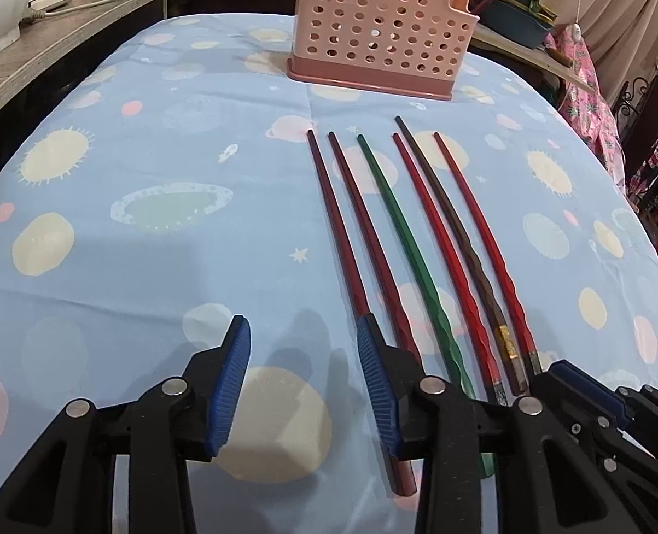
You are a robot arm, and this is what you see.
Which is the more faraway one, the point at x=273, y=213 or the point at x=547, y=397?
The point at x=273, y=213.

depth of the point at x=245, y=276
~16.4 centimetres.

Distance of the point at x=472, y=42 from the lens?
~62.8 centimetres.

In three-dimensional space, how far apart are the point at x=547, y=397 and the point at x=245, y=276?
~16.6 centimetres.

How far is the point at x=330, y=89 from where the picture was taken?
~28.9 centimetres.

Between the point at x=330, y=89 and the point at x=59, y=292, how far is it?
~28.1 centimetres.

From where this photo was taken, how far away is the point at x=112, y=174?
~18.5 centimetres.

